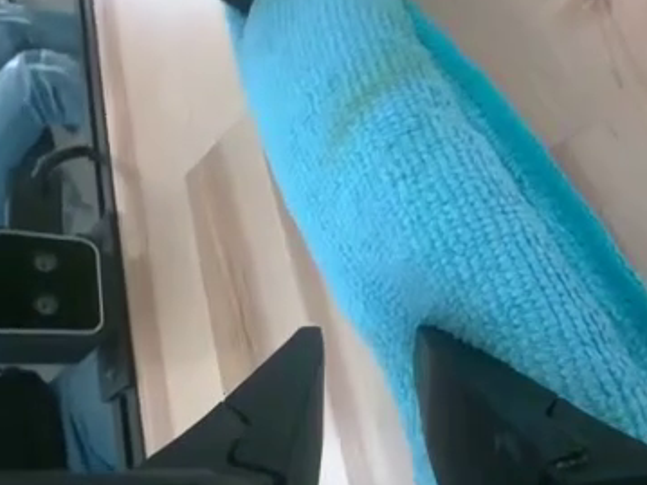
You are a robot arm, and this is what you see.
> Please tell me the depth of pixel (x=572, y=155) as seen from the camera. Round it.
0.12 m
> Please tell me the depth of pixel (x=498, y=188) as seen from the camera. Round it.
0.11 m
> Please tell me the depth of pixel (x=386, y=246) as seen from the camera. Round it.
0.12 m
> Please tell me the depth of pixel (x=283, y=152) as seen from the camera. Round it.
0.15 m
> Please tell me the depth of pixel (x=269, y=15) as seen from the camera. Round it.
0.16 m
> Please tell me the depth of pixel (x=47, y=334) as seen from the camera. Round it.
0.24 m
